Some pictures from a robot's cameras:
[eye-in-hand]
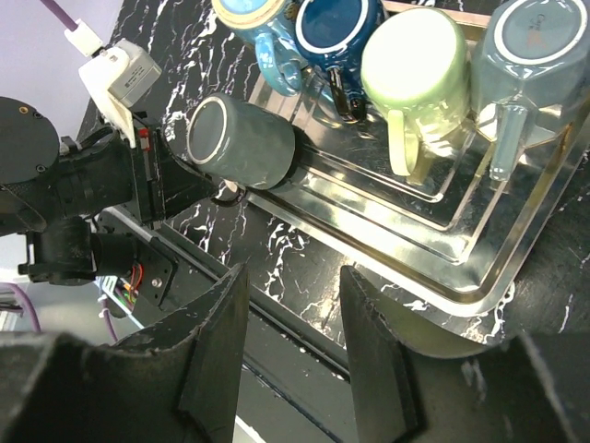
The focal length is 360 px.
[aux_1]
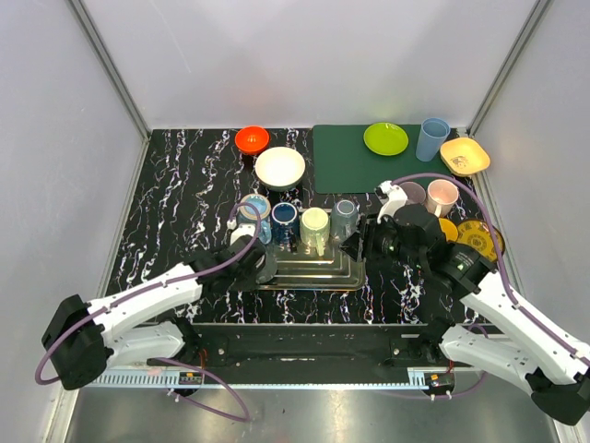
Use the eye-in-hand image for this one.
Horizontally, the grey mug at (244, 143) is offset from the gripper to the left.
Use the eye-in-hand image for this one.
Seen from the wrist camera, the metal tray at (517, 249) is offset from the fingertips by 18.7 cm right.
